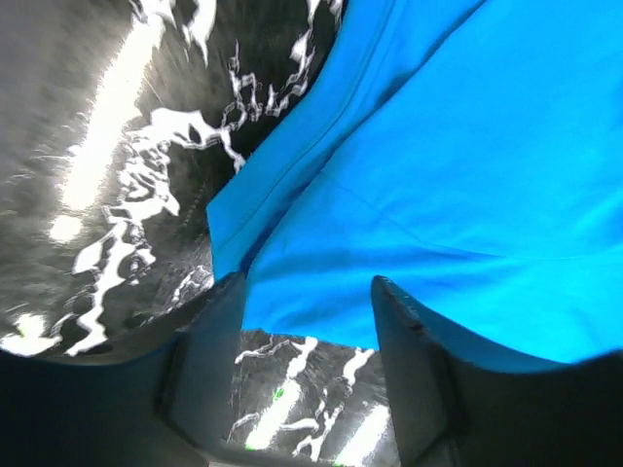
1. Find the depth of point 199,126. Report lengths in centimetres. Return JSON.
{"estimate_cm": 14.8}
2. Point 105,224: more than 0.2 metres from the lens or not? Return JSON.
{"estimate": false}
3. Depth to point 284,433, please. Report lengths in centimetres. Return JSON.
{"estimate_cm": 22.6}
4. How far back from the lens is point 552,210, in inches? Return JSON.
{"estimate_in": 7.6}
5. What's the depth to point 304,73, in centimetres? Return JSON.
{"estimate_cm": 14.9}
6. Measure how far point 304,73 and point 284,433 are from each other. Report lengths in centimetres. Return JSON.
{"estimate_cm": 19.8}
